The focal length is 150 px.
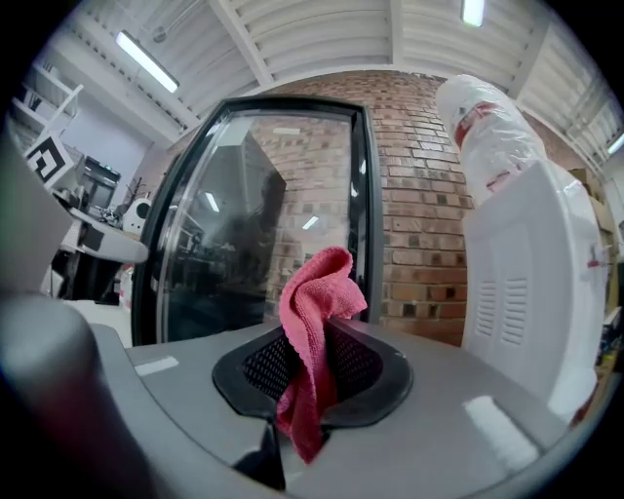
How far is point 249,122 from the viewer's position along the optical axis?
0.27 m

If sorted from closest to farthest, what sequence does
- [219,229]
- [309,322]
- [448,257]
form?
[309,322] → [219,229] → [448,257]

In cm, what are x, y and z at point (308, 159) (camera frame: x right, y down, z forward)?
(-0.9, -16.1, 25.0)

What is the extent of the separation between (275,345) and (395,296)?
1.617 feet

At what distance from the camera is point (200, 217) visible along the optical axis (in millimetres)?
216

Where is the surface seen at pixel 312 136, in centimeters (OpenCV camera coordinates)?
(-0.2, -22.5, 26.2)

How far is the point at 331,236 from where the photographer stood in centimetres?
21.5

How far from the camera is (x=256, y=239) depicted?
0.718 feet

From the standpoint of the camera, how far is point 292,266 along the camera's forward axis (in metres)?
0.22

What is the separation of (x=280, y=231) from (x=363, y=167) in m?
0.17

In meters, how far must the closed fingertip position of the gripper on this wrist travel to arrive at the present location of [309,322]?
0.02

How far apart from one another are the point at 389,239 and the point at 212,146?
58.5cm

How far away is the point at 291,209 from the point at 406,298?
0.47 meters

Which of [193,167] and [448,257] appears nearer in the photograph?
[193,167]

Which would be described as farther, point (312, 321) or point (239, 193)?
point (239, 193)

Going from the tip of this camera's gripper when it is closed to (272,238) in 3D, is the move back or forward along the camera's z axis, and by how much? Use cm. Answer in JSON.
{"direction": "forward", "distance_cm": 11.6}

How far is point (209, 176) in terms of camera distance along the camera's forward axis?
23.4 cm

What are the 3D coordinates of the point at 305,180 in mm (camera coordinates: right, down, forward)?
(-14, -112, 239)

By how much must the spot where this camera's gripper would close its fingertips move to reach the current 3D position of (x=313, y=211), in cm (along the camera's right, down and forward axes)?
(0.7, -10.8, 12.1)

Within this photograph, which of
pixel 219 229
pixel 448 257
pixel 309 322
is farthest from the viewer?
pixel 448 257

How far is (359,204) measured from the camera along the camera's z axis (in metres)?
0.21

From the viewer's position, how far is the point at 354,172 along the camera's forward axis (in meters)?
0.23

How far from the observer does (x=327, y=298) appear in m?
0.10

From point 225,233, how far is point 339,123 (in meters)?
0.33

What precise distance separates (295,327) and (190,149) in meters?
0.36

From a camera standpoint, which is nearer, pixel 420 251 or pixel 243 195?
pixel 243 195

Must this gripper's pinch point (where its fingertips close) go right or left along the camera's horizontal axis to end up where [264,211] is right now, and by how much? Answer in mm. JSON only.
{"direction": "left", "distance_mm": 72}
